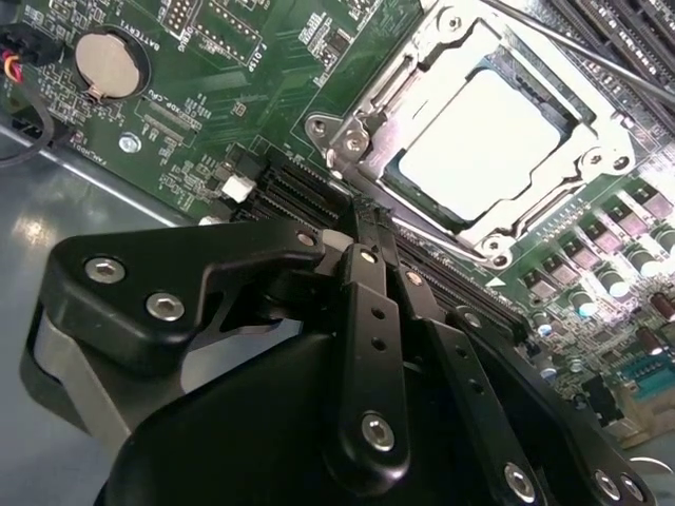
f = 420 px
More than 10 cm wide: is that true of the pale square cpu? Answer: Nope.
Could you work out the distance between the pale square cpu at (x=480, y=142) and the silver metal cpu cover at (x=369, y=101)? Answer: It comes to 3.9 cm.
